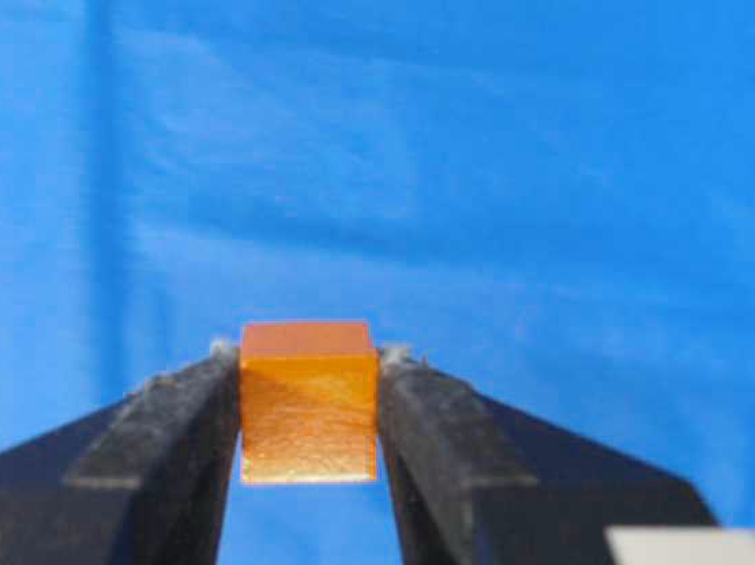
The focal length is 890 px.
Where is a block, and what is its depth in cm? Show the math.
Pixel: (307, 400)
Opposite edges: (310, 321), (310, 482)
Span in the image = 482 − 321 = 161 px
Real span ≈ 2.9 cm
Distance from the camera = focal length × real span ÷ span in the image = 890 × 2.9 ÷ 161 = 16.0 cm
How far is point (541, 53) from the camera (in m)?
0.33
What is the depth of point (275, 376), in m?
0.15
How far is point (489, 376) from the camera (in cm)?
36.0
